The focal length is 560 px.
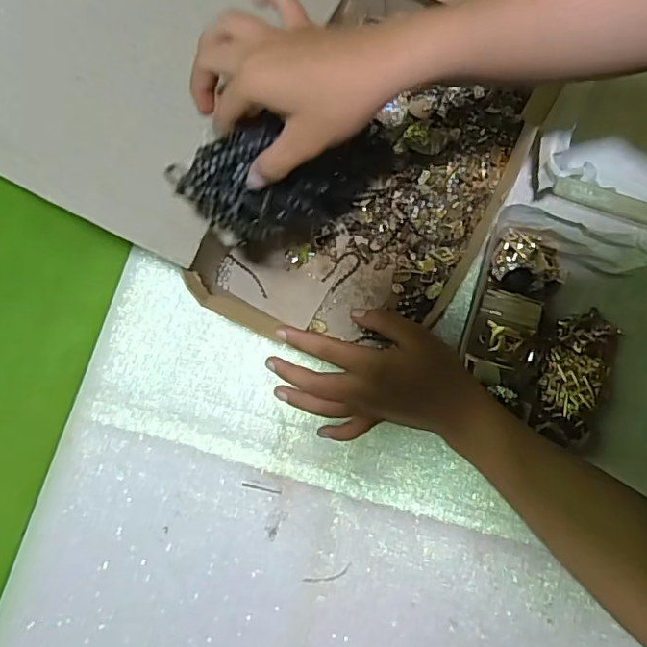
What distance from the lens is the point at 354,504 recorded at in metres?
0.522

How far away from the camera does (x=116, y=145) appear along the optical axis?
40.8 cm

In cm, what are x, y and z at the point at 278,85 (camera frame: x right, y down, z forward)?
(-2.3, -13.3, 30.6)

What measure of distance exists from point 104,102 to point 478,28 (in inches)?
10.12

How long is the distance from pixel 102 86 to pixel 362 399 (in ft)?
0.920

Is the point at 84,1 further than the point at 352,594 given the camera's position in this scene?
No

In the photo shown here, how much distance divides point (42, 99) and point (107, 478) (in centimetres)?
34.3

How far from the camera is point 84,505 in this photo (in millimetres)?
566

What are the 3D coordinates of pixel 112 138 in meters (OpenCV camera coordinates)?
(-0.144, -0.131, 0.405)

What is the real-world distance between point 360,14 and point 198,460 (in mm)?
455

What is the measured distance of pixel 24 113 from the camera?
0.374m

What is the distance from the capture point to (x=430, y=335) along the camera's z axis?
0.407 meters

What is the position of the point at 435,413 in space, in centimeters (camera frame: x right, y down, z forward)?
(8.3, 6.3, 40.2)

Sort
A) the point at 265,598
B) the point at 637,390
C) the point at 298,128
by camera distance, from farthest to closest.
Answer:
the point at 265,598, the point at 637,390, the point at 298,128

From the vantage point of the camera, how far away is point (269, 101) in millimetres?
312

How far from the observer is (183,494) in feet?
1.813

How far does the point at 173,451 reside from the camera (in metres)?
0.560

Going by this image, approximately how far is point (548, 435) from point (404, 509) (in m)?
0.153

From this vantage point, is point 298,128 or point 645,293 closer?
point 298,128

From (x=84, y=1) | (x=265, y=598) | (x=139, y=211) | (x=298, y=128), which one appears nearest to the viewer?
(x=298, y=128)

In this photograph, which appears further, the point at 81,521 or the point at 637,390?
the point at 81,521

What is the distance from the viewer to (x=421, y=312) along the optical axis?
0.512 m

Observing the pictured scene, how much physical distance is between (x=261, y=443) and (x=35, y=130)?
1.038 feet
